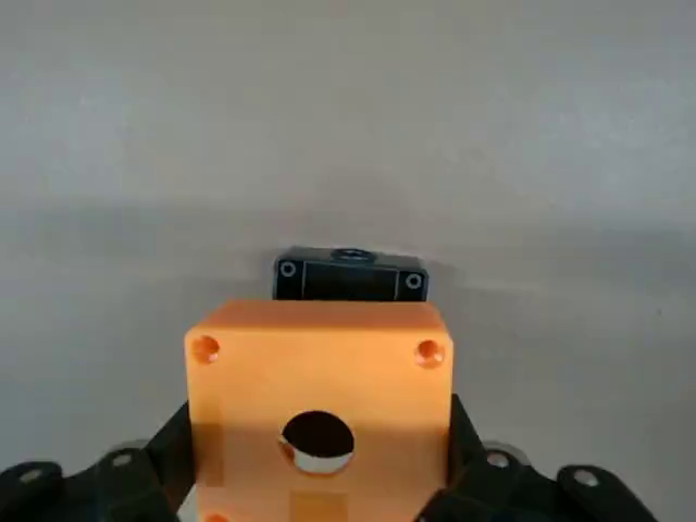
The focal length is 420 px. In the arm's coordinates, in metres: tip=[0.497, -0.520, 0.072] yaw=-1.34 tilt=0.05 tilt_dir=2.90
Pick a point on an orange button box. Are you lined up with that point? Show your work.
Orange button box: pixel (318, 409)
Spot straight below the gripper: (327, 403)
Offset right in the image ≈ 0.001 m
Offset up in the image ≈ 0.016 m
Image right, in the arm's axes = (cos(yaw), sin(yaw)) = (cos(-1.34), sin(-1.34)) = (0.229, -0.973)
Image up, in the arm's axes = (-sin(yaw), cos(yaw)) = (0.973, 0.229)
Move = offset right · image right + offset up · image up = 0.001 · (0.229, -0.973) + 0.016 · (0.973, 0.229) = (0.016, 0.003) m
Goal = tip + move = (0.497, -0.520) + (0.016, 0.003) = (0.513, -0.517) m
Length of the move = √(0.016² + 0.003²) = 0.016 m
Lined up (within 0.02 m)? 0.016 < 0.02, so yes
